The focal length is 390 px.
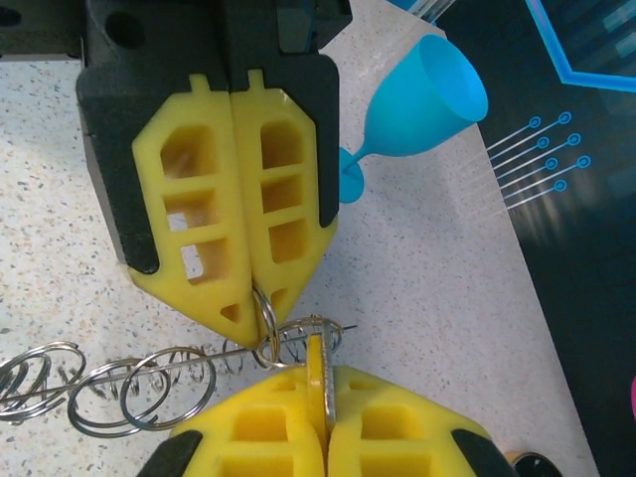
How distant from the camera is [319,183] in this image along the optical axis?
3.71 inches

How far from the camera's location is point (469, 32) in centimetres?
70.6

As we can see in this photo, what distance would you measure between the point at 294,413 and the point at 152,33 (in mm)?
72

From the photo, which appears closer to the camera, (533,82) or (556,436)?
(556,436)

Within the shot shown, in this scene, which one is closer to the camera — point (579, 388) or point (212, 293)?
point (212, 293)

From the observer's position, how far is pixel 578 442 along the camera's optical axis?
0.522m

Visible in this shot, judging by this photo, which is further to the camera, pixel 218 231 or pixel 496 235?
pixel 496 235

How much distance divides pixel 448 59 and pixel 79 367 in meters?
0.372

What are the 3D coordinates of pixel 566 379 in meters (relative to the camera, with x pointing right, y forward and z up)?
(0.359, 0.559, -0.198)

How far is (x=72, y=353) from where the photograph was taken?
9.76 inches

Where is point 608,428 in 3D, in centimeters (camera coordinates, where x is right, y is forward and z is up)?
(38.8, 51.8, -25.0)

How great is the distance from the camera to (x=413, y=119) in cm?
31.3

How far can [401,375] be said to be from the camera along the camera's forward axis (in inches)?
15.45

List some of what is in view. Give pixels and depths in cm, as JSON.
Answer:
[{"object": "blue goblet", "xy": [417, 99], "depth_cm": 30.0}, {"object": "key", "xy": [318, 371], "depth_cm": 7.3}]

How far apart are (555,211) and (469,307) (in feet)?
0.738

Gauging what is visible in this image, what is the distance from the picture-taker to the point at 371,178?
0.471m

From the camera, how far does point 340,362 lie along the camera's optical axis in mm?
358

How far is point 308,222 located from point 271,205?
0.034 feet
